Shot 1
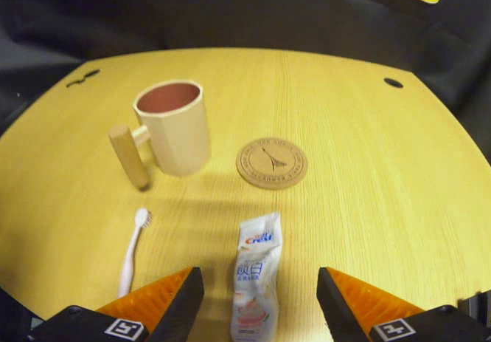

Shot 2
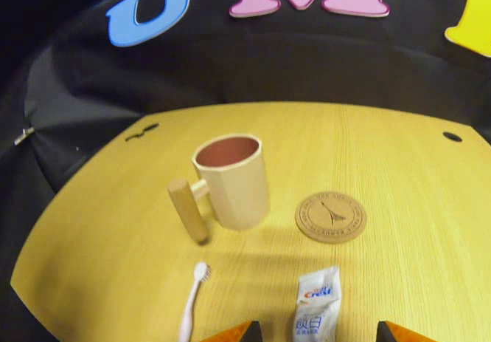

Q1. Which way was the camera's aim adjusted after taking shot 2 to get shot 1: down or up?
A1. down

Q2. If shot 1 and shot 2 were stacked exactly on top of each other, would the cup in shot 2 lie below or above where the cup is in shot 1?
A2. below

